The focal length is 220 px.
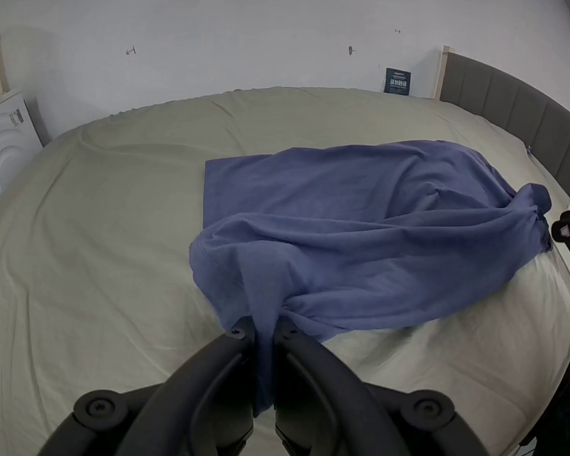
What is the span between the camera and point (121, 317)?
0.524 ft

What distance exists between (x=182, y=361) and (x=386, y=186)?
31.6 cm

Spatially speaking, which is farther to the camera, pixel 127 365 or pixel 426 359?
pixel 426 359

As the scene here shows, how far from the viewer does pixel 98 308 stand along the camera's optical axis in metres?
0.16

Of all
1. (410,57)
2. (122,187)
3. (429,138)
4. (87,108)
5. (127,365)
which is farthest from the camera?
(410,57)

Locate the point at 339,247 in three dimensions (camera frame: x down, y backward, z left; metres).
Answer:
(0.018, -0.195, -0.049)

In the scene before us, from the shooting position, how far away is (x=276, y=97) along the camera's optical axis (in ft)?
2.17

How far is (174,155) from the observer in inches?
14.00

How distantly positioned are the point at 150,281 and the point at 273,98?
0.67 meters

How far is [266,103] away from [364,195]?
1.580ft

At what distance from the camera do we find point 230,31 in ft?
2.14

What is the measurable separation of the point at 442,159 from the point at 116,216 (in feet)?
1.86

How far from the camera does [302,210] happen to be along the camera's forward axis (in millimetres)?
260

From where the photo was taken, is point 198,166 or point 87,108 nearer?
point 198,166

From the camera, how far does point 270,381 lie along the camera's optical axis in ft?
0.27

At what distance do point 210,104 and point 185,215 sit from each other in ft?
1.79

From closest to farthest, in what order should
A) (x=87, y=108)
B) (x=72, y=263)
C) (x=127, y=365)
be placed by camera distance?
(x=127, y=365), (x=72, y=263), (x=87, y=108)

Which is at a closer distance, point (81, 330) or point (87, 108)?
point (81, 330)

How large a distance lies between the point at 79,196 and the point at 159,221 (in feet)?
0.70

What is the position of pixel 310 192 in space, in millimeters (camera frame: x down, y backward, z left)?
(-45, -282, -32)

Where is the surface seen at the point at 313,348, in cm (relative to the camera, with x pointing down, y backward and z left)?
(4.6, -7.7, -1.2)

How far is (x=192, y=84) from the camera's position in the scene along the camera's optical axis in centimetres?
77.4

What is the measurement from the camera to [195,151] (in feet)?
1.19
